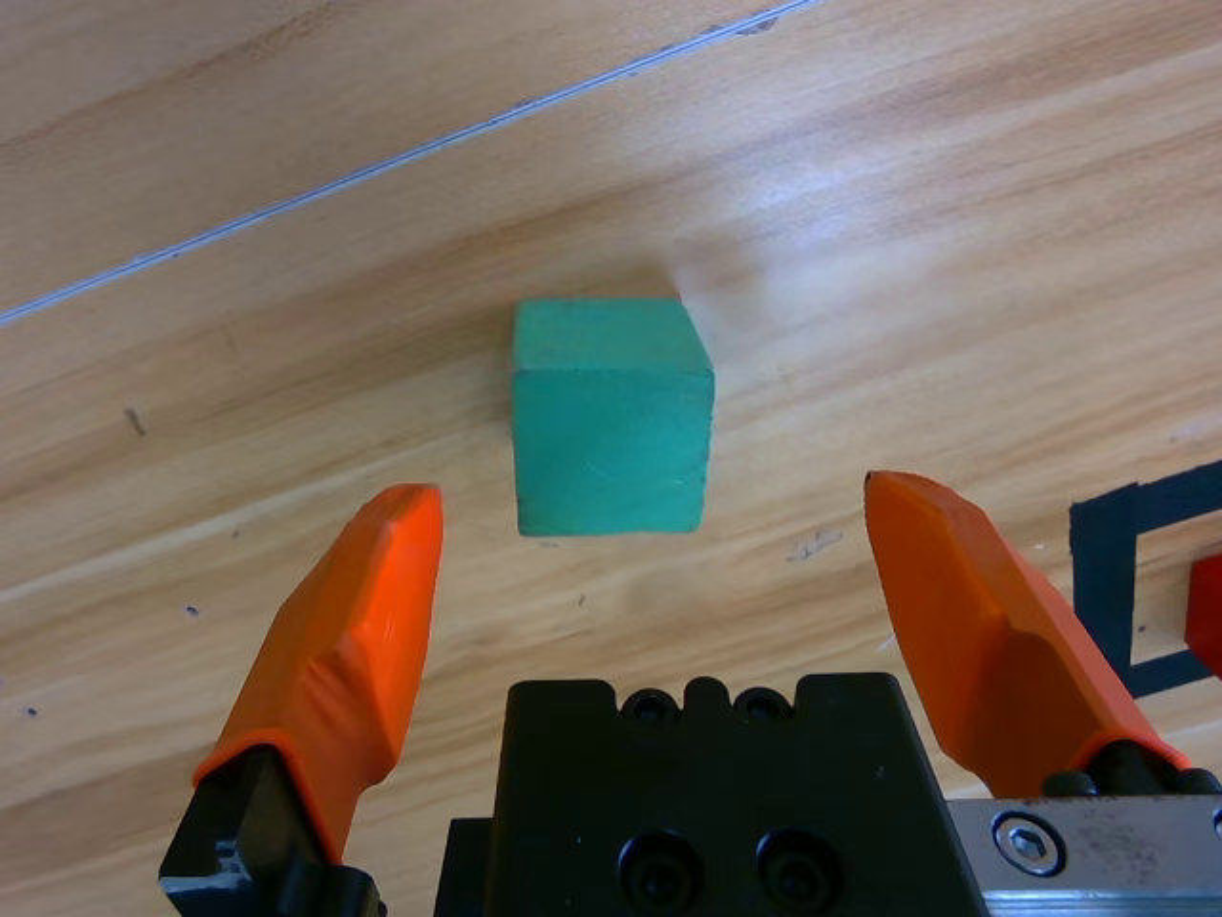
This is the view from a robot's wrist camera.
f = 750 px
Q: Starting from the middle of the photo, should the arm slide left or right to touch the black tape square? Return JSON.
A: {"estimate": "right"}
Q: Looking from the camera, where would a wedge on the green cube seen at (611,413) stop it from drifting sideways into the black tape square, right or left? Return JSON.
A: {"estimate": "right"}
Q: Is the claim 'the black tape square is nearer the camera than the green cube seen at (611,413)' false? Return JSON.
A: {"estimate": "yes"}
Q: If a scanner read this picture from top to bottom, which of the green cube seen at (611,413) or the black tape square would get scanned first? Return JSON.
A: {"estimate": "the green cube"}
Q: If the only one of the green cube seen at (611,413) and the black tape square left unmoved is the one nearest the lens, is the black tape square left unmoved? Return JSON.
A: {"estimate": "no"}
